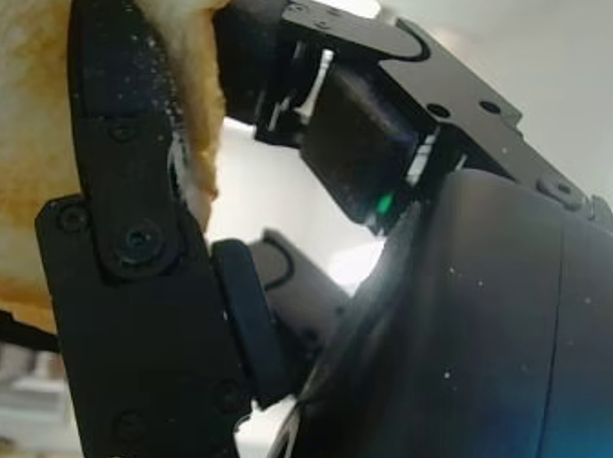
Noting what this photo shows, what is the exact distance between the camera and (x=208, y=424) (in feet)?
0.225

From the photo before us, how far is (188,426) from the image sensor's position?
0.068m

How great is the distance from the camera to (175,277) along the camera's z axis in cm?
7.5

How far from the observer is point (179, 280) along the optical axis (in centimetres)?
7.4
